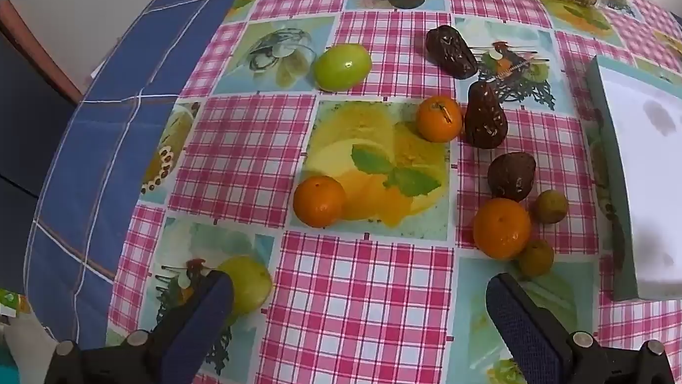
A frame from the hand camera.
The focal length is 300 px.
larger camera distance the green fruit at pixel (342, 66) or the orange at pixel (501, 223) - The green fruit.
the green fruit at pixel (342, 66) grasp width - 4.8 cm.
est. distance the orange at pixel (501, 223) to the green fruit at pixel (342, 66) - 16.7 cm.
